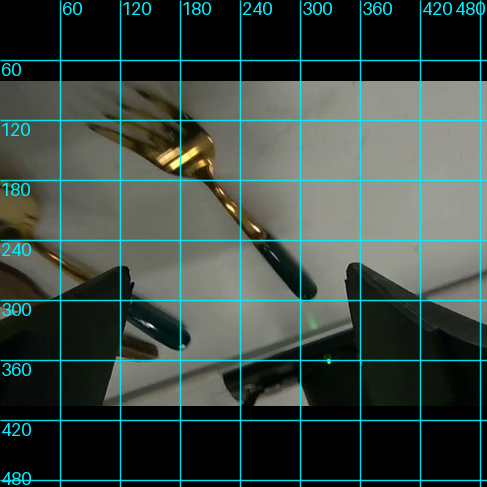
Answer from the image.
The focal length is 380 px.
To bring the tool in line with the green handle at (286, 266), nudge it right.
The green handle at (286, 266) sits 23.0 centimeters from the camera.
